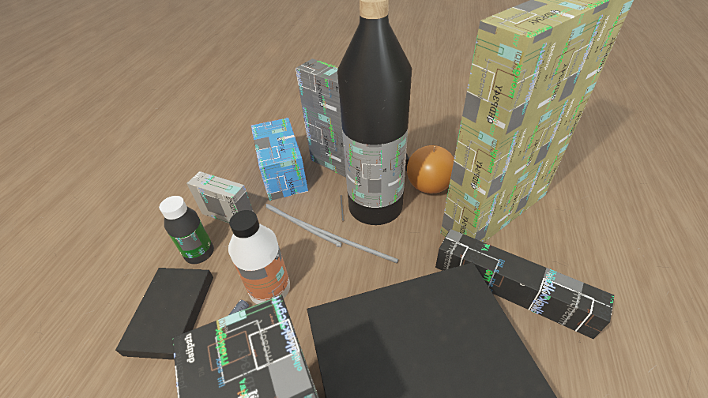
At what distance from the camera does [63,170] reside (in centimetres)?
70.8

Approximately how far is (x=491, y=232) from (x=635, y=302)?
0.188 metres

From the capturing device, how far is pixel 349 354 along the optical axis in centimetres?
38.8

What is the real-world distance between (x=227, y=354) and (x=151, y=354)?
0.272 m

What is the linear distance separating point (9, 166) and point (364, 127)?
2.409 feet

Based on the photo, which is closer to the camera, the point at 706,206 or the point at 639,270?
the point at 639,270

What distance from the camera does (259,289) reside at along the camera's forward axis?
458 millimetres

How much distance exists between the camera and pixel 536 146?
1.499 ft

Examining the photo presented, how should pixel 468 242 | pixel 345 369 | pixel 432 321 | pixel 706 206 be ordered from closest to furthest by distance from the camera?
pixel 345 369, pixel 432 321, pixel 468 242, pixel 706 206

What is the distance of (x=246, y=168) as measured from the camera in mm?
686

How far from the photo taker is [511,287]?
0.457 m

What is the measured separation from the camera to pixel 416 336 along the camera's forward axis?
0.399 m

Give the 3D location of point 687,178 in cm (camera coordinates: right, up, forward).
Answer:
(54.9, 3.3, 61.5)

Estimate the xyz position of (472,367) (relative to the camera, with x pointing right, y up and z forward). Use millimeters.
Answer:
(119, -169, 374)

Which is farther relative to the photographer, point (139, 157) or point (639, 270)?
point (139, 157)

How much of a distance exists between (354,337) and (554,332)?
244mm

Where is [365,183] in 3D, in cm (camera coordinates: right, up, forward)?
(1.6, 2.1, 51.7)

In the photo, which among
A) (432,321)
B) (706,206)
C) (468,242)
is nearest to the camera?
(432,321)

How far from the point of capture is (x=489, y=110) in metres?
0.379

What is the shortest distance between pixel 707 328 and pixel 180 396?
56.6 centimetres

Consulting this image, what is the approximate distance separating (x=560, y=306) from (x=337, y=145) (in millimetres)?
386

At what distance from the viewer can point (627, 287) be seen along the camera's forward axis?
48.3cm

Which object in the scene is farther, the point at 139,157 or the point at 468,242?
the point at 139,157
